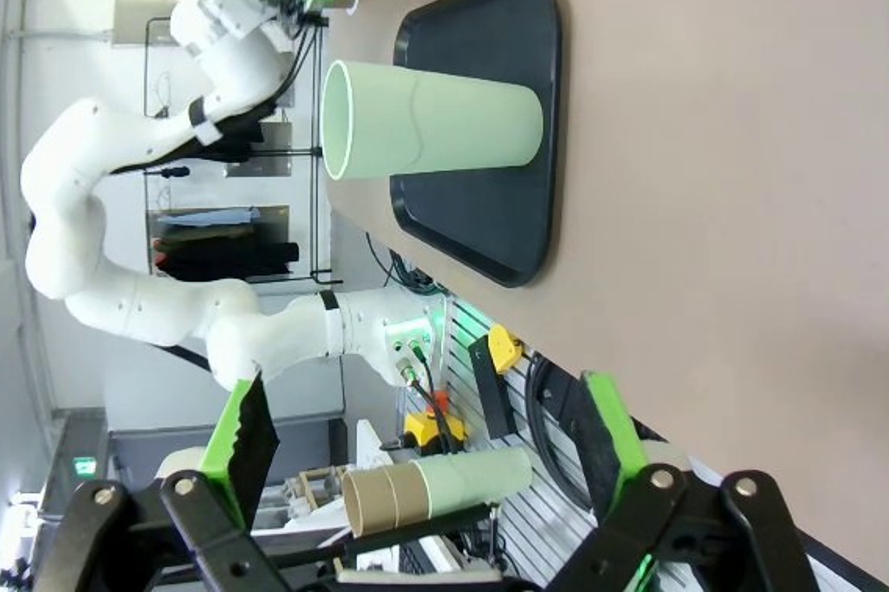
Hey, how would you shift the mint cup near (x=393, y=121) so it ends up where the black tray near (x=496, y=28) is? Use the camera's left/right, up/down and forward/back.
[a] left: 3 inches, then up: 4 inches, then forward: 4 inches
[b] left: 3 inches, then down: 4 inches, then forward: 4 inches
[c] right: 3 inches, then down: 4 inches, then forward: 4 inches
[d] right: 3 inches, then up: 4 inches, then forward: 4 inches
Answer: [d]
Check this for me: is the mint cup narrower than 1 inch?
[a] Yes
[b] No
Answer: [b]
